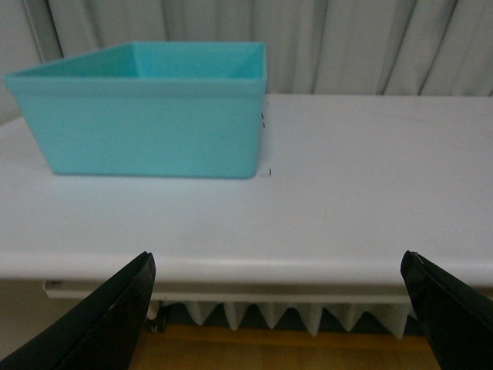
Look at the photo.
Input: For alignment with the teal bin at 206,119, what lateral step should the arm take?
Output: Left 5.1 cm.
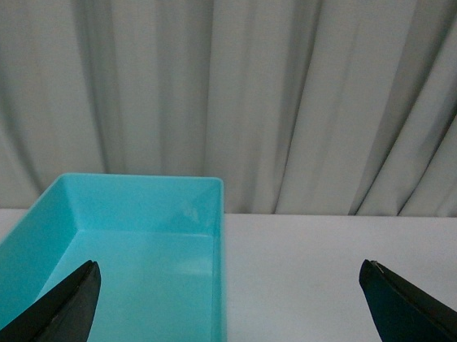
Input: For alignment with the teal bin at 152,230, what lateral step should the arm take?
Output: Left 7.8 cm.
